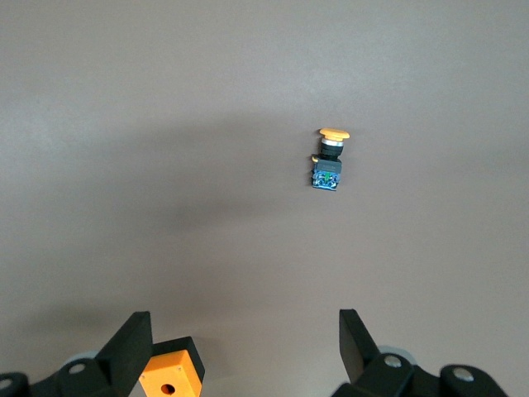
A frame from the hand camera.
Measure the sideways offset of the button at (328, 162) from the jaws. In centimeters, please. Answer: right: 9.4cm
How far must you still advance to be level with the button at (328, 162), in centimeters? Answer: roughly 26.4cm
